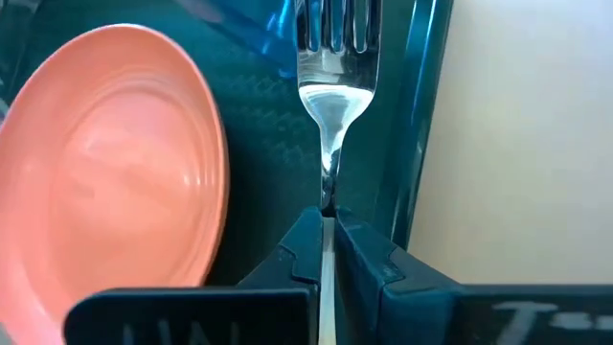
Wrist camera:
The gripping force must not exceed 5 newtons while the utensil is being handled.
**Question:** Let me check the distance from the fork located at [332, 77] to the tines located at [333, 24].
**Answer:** 1.7 cm

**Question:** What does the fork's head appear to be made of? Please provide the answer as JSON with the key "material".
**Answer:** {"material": "metal"}

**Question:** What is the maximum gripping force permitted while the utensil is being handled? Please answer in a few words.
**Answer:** 5 newtons

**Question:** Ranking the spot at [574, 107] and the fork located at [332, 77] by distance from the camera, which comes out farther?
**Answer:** The spot at [574, 107]

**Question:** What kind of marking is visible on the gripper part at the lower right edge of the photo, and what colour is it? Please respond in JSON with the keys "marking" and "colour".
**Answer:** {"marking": "lettering", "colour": "white"}

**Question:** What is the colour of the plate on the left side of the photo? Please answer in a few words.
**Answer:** Orange-pink, or coral

